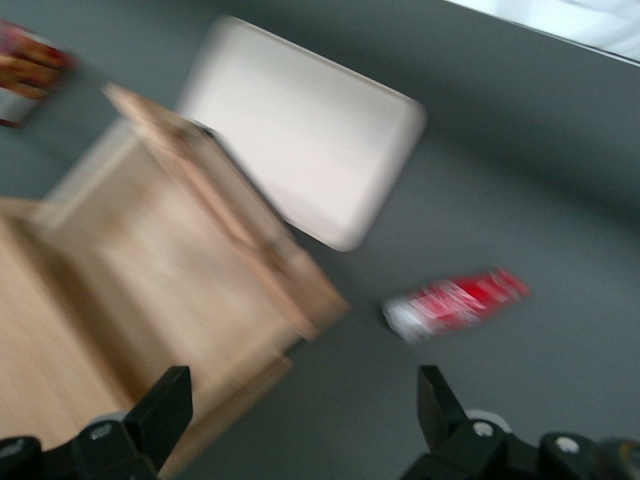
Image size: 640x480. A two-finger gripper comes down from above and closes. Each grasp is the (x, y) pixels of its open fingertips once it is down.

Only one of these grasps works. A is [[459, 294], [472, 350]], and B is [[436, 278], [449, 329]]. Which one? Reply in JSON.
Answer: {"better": "B", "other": "finger_hits_object"}

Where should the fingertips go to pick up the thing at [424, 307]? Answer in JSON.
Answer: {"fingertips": [[445, 276], [461, 325]]}

